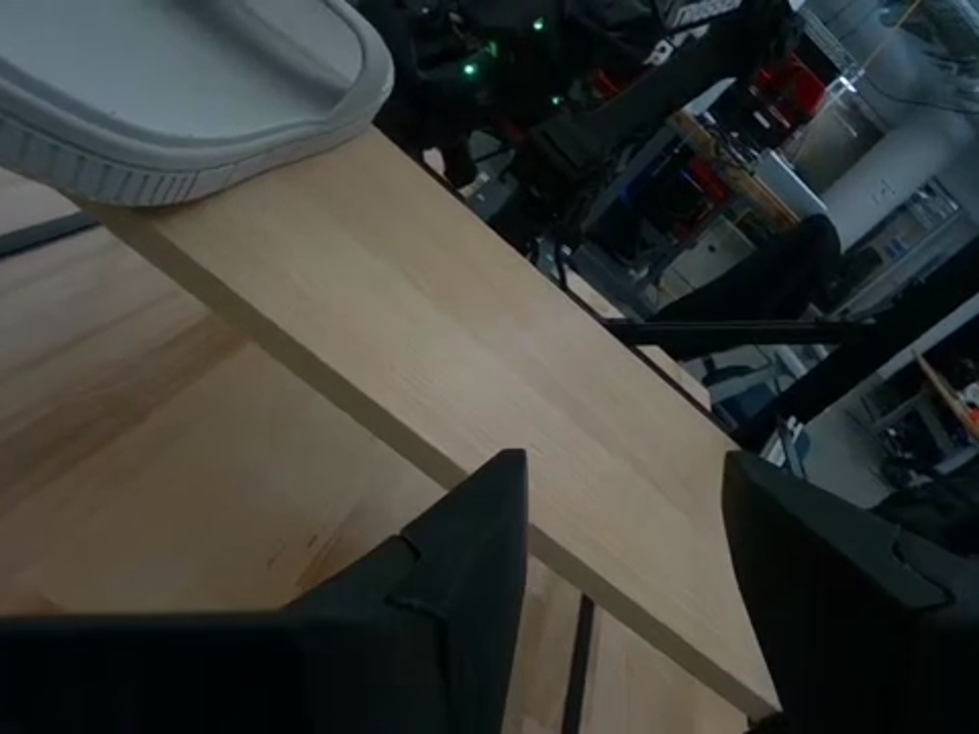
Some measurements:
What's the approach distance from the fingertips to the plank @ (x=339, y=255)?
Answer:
165 mm.
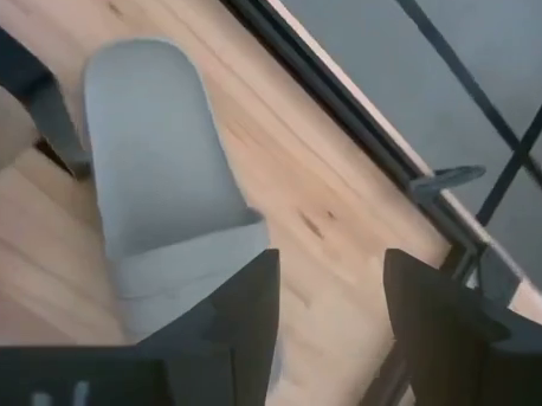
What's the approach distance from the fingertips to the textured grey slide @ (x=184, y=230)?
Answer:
124 mm.
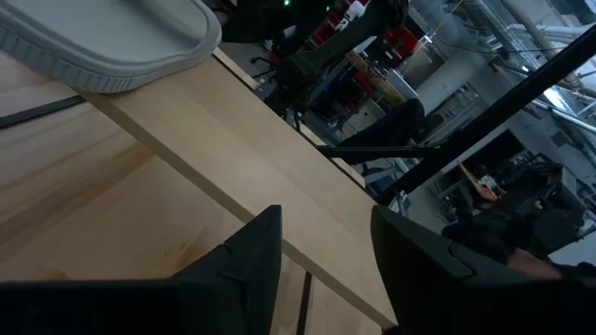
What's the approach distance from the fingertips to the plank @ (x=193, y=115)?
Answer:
163 mm.
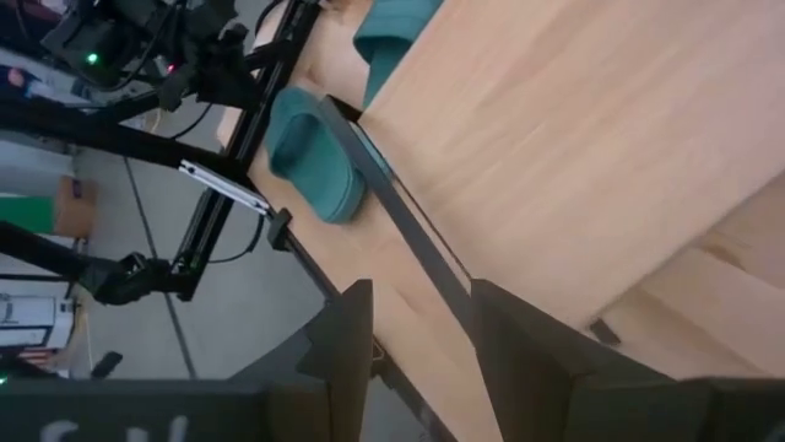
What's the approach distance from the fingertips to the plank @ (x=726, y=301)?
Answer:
121 mm.
